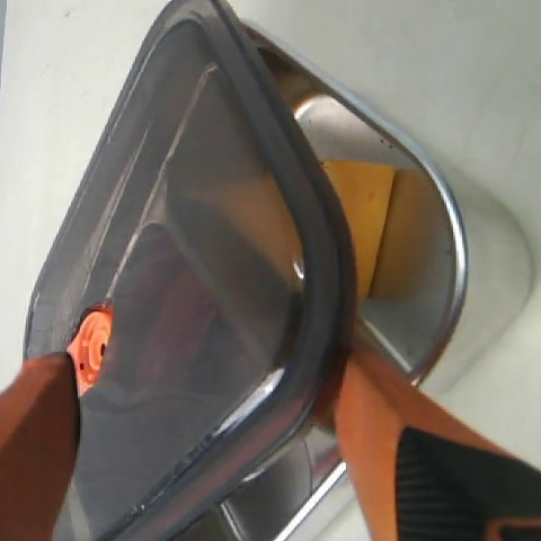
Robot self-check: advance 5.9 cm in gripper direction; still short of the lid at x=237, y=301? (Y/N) N
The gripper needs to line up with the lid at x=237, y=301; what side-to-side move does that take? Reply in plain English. 0.8 cm to the right or so.
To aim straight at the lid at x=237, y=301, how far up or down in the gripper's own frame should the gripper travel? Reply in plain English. About 0.8 cm up.
